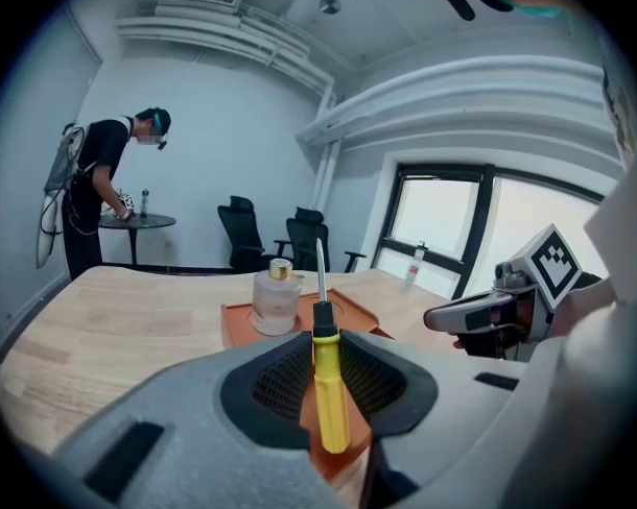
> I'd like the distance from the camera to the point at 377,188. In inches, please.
Its depth is about 56.5 in.
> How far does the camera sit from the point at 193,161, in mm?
Depth: 1293 mm.
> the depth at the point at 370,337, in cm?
Close to 8.8 cm.
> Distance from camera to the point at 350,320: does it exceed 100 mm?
Yes
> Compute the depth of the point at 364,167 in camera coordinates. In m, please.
Depth: 1.566 m.
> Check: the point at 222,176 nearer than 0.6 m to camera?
No
